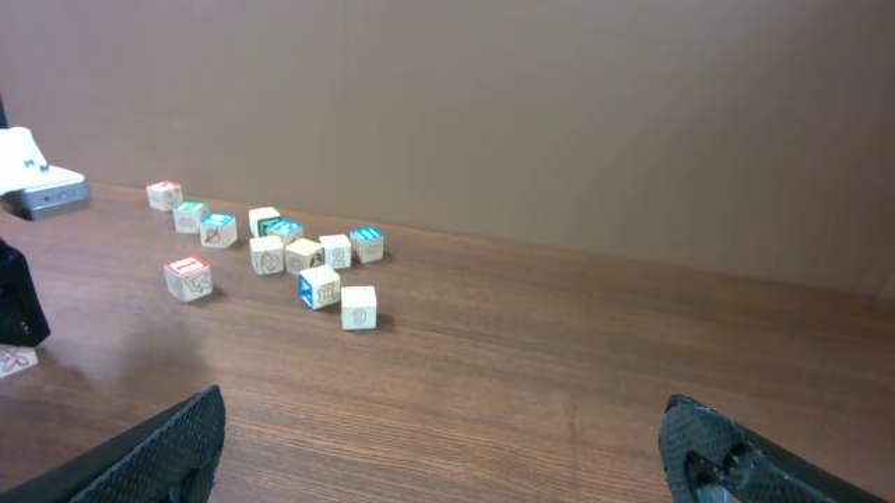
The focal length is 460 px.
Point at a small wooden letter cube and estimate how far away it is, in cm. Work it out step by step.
Location: (266, 245)
Edges: (267, 236), (267, 274)
Apparent span = 274 − 236 = 38 px
Actual span ≈ 4.1 cm
Depth = focal length × actual span / apparent span = 460 × 4.1 / 38 = 49.6 cm
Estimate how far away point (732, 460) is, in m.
0.07
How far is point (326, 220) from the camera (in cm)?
63.6
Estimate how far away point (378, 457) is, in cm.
29.6
